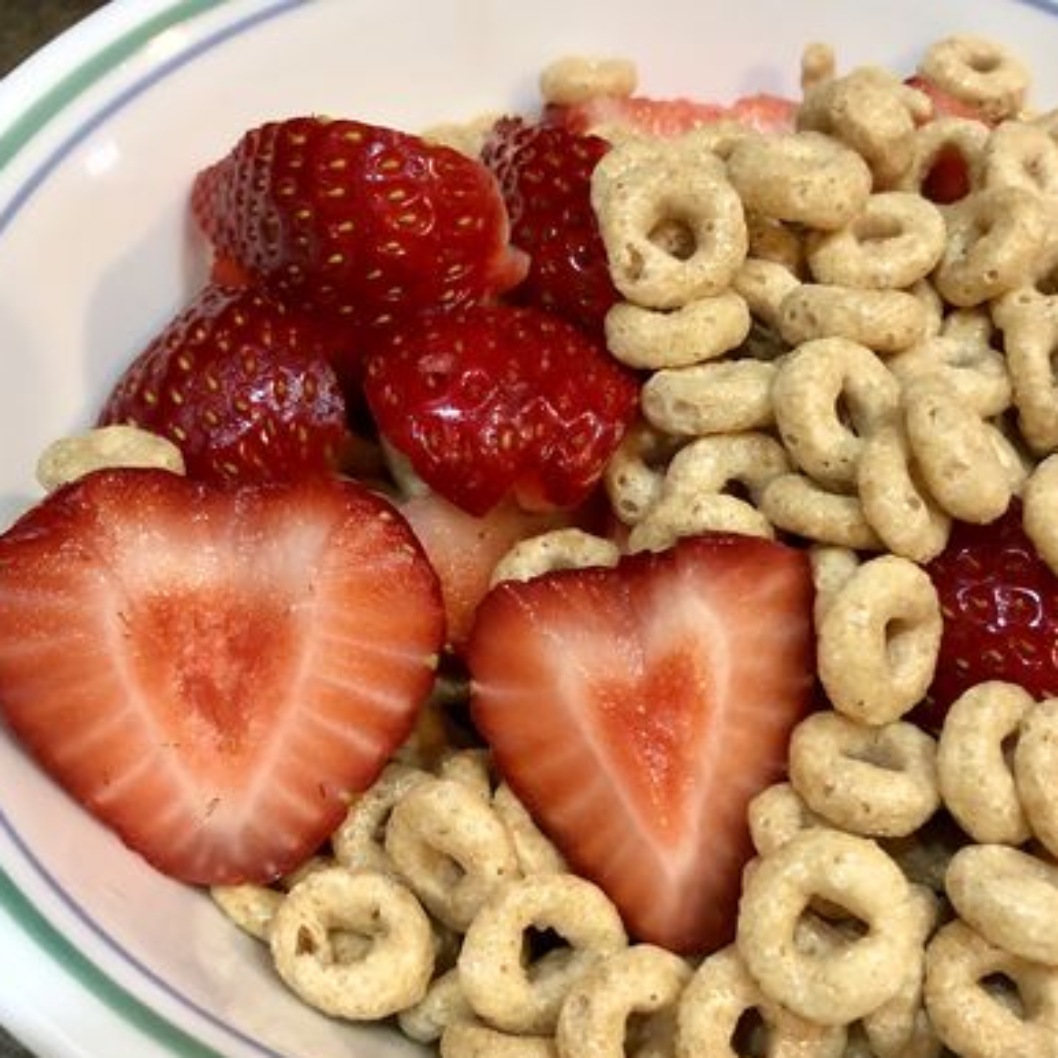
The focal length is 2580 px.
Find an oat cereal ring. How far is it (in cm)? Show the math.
Location: (846, 960)
Endpoints: (813, 829), (840, 1023)
Size in pixels = sqrt((840 - 813)**2 + (1023 - 829)**2) = 196 px
True size ~ 1.3 cm
Distance from the camera = focal length * true size / size in pixels = 2580 * 1.3 / 196 = 17.1 cm
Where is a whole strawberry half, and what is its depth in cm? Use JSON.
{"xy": [211, 657], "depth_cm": 18.5}
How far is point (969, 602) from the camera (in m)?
0.183
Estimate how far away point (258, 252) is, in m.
0.201
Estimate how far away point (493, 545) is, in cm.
19.8
